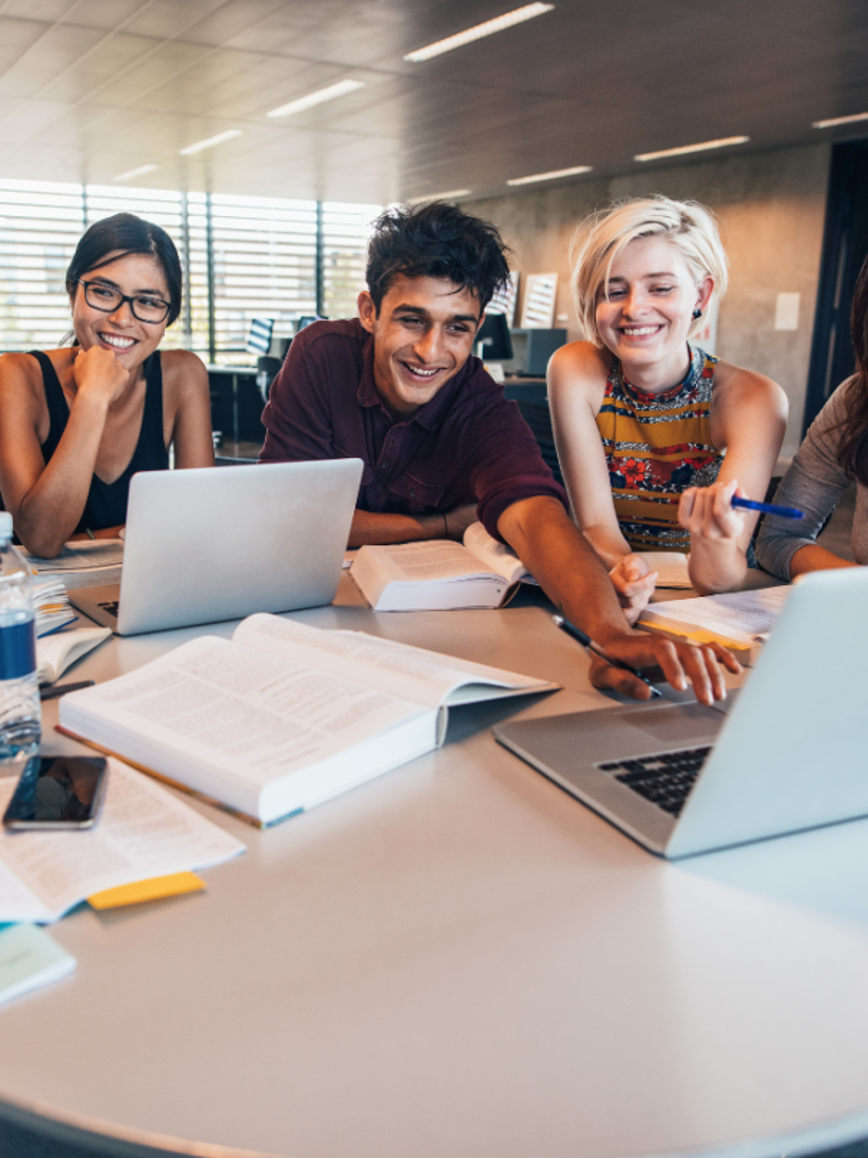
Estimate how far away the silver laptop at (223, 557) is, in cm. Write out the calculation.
Opposite edges: (123, 554), (346, 539)
True size ≈ 29.8 cm
Apparent size = √((346 - 123)² + (554 - 539)²) = 224 px
Focal length ≈ 960 px
Distance = focal length × true size / apparent size = 960 × 29.8 / 224 = 127.7 cm
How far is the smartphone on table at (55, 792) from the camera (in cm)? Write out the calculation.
Opposite edges: (13, 793), (104, 793)
True size ≈ 7.5 cm
Apparent size = 104 - 13 = 91 px
Distance = focal length × true size / apparent size = 960 × 7.5 / 91 = 79.1 cm
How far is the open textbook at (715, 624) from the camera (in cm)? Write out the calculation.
Opposite edges: (638, 622), (776, 622)
True size ≈ 19.3 cm
Apparent size = 776 - 638 = 138 px
Distance = focal length × true size / apparent size = 960 × 19.3 / 138 = 134.3 cm
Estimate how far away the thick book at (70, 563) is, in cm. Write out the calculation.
Opposite edges: (19, 551), (123, 540)
True size ≈ 17.9 cm
Apparent size = √((123 - 19)² + (551 - 540)²) = 105 px
Distance = focal length × true size / apparent size = 960 × 17.9 / 105 = 163.7 cm
